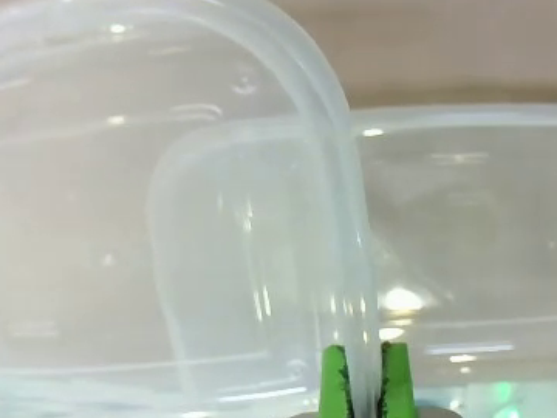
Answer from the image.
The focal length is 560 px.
depth from camera for the spot at x=348, y=75
Tell me briefly.

Somewhere near 31.0 centimeters.

How much distance lies between the spot at x=455, y=246 and the spot at x=404, y=152, point to point? Tell me briefly.

6.8 centimeters or so.

Work out how far the spot at x=455, y=172 is from the camera's viewpoint. Tell me briefly.

About 31.8 centimeters from the camera.

How far away from the viewer does the spot at x=455, y=246 sit? Tell me briefly.

The depth is 33.3 centimeters.

Check whether the distance from the camera to the spot at x=542, y=215 exceeds 20 centimeters.

Yep.

Tell me if the spot at x=404, y=152 is nearer to the camera than 60 centimeters.

Yep.

Checking: how far is the spot at x=386, y=161 from my camera right now? Tell me briefly.

Maybe 32.2 centimeters.

